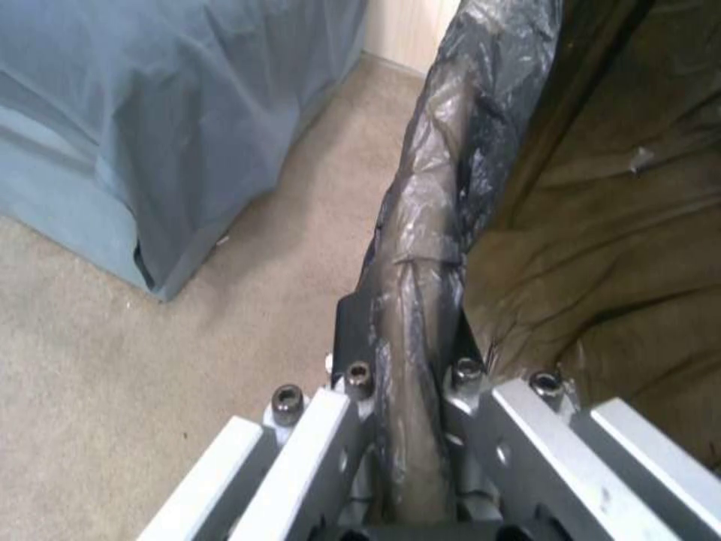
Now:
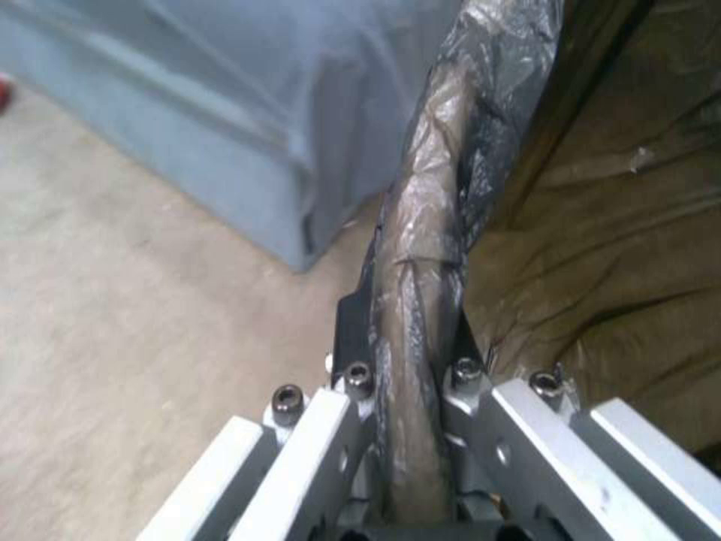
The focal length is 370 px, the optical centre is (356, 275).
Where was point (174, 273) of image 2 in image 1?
[5, 320]
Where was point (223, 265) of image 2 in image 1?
[72, 303]
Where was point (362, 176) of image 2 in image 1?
[210, 197]
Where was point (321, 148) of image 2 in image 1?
[141, 175]
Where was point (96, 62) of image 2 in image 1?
out of view
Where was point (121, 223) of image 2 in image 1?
out of view
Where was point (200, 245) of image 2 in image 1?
[43, 282]
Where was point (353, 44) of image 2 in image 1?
[169, 56]
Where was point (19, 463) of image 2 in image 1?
out of view
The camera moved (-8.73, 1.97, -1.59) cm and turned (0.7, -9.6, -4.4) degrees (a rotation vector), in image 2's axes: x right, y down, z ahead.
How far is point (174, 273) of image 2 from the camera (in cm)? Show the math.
In image 1: (5, 320)
Lens distortion: small, but non-square pixels can throw off triangulation
Estimated depth ≈ 53.4 cm
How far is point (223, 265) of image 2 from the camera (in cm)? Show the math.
In image 1: (72, 303)
Lens distortion: small
Corrected for the turn = (72, 303) rotated by (-0.7, 9.6, 4.4) degrees = (159, 287)
Disparity in x = 159 - 223 = -64 px
Pixels from centre = 159 - 356 = -197 px
Depth = (focal length * move right - pixels from centre * move ahead) / disparity = (370 * (-8.73) - (-197) * (-1.59)) / (-64) = (-3230.1 - 313.23) / (-64) = -3543.33 / (-64) = 55.4 cm
